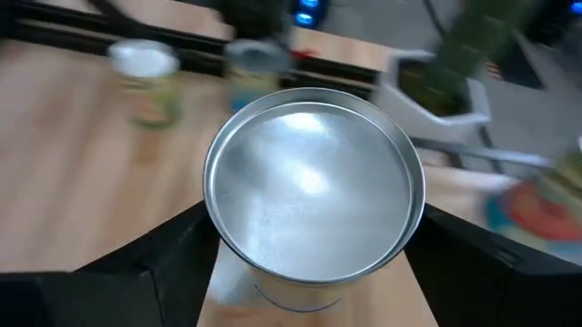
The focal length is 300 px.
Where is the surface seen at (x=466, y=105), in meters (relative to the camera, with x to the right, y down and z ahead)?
(0.226, -0.073, 0.377)

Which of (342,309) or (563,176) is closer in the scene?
(563,176)

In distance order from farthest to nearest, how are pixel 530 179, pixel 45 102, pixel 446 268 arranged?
1. pixel 45 102
2. pixel 530 179
3. pixel 446 268

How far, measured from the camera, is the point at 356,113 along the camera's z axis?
0.352ft

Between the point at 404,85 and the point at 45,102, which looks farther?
the point at 45,102

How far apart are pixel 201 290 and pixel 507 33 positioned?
36.8 cm

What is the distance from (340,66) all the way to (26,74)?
0.486 metres

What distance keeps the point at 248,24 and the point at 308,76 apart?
0.490 ft

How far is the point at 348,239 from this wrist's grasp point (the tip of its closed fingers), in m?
0.022

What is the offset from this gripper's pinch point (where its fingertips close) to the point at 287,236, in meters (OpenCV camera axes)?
(-0.011, 0.003, -0.020)

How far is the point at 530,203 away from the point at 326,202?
0.217m

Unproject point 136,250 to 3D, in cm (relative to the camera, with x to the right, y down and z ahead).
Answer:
(-3.4, 2.0, 6.7)

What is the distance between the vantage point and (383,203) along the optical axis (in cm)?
9.4

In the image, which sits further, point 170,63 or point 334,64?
point 334,64

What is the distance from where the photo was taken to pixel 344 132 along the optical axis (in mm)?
106

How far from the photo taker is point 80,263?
0.311m

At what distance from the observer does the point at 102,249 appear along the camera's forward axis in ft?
1.059

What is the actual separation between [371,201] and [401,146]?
0.022 metres

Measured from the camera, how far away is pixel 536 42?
2.597m

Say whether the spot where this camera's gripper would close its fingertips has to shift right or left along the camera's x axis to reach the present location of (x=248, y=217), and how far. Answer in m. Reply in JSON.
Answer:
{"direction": "left", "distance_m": 0.023}

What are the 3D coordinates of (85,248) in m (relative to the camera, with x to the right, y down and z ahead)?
(-0.221, 0.092, 0.319)

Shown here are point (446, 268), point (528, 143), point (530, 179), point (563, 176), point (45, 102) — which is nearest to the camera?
point (446, 268)

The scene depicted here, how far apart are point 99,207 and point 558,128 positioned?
8.571 ft

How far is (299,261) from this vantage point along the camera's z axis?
3.37 inches

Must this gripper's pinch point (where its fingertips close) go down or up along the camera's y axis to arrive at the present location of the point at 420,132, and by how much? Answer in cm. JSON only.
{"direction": "up", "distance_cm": 5.6}

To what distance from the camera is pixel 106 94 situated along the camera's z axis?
0.432 m

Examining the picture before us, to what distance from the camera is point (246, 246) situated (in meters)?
0.087
